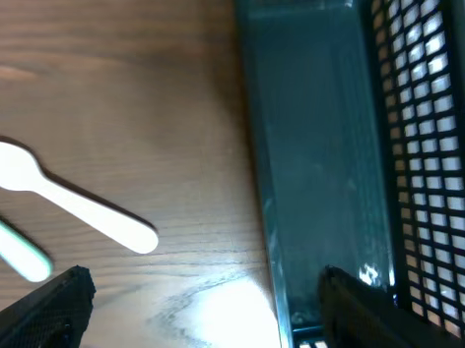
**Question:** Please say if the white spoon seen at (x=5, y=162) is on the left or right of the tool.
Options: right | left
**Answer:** left

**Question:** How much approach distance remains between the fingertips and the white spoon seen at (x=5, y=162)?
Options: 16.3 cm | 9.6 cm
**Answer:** 16.3 cm

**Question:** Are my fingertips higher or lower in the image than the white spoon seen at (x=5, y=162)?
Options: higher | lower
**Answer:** lower

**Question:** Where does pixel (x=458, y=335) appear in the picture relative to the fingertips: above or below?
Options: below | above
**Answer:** below

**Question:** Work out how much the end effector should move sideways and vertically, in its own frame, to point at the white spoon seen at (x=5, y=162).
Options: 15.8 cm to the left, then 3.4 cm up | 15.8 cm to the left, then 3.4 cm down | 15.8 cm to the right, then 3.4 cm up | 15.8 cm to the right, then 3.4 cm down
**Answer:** 15.8 cm to the left, then 3.4 cm down

